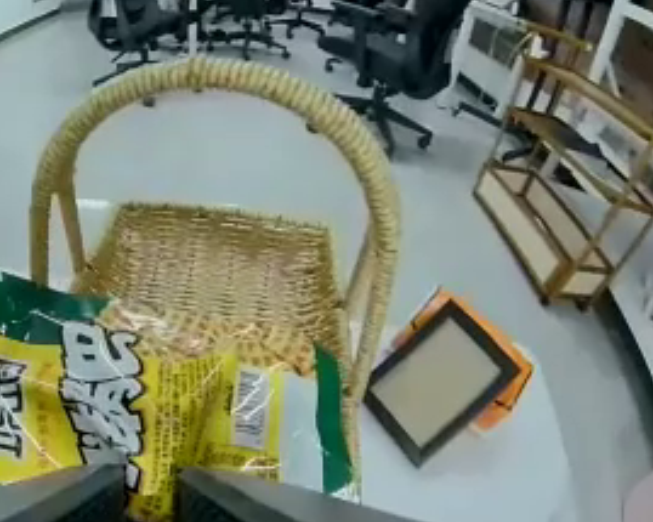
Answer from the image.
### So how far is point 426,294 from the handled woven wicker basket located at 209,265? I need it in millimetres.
1104

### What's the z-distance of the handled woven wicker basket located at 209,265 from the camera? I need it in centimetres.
23.6

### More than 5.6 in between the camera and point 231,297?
yep

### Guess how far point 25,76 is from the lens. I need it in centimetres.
194.1

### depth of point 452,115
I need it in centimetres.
264.4

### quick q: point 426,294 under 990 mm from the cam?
nope

